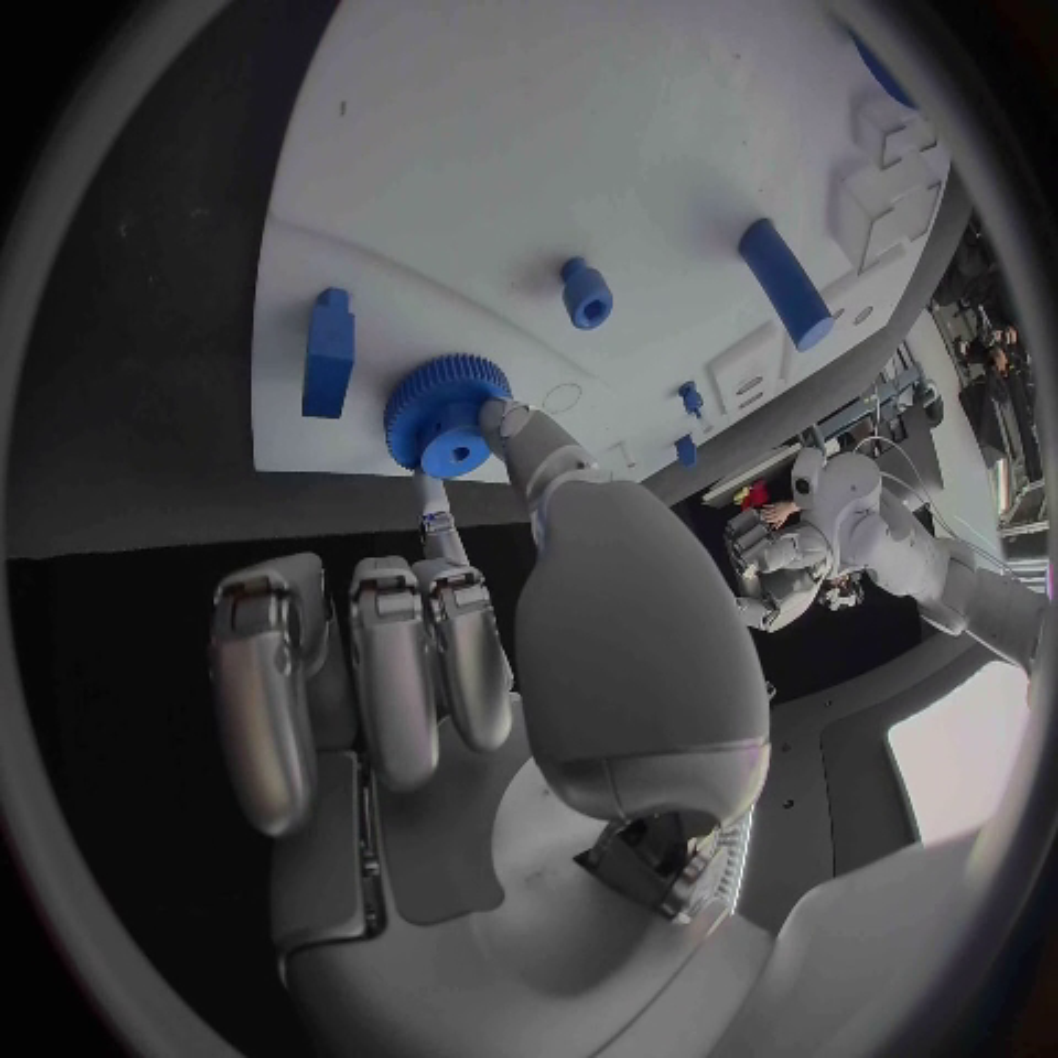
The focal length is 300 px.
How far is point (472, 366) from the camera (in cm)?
11.2
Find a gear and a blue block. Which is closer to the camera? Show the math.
Gear: at (446, 417), depth: about 11.9 cm
Blue block: at (329, 355), depth: about 5.9 cm
Compare the depths: 5.9 < 11.9
Closer: blue block
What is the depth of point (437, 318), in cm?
8.9
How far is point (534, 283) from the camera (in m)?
0.075
